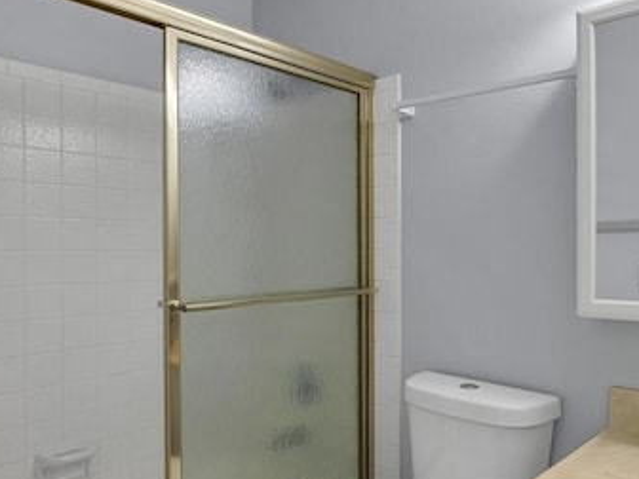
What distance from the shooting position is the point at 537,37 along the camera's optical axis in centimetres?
164

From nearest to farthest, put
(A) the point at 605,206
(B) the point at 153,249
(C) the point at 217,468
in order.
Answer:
(A) the point at 605,206 < (C) the point at 217,468 < (B) the point at 153,249

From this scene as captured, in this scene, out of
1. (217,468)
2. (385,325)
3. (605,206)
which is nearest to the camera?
(605,206)

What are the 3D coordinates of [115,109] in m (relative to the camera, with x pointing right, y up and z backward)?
(-0.77, 0.50, -2.40)

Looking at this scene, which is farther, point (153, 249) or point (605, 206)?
point (153, 249)

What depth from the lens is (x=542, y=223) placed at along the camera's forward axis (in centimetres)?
161

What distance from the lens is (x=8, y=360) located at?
2.12 metres

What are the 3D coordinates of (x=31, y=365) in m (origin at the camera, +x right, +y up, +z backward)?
(-0.99, -0.45, -2.16)

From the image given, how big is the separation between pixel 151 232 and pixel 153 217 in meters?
0.06

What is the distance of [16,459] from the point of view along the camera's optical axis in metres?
2.11

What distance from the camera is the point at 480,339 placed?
1.76 m

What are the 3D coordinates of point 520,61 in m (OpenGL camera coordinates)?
(0.61, 0.54, -1.69)

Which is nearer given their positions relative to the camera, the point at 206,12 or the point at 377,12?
the point at 377,12

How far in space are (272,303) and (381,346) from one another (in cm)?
49

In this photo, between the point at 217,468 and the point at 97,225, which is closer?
the point at 217,468

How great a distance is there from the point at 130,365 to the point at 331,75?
1.40m

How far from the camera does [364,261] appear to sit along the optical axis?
82.2 inches

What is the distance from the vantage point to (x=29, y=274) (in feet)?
7.14

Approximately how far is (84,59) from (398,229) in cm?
133

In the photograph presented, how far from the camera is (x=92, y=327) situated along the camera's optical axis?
2.32 meters

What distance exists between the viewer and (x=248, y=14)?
2.73 meters

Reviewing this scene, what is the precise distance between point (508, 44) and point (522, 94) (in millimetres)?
171

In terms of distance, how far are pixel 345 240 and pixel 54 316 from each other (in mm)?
1091
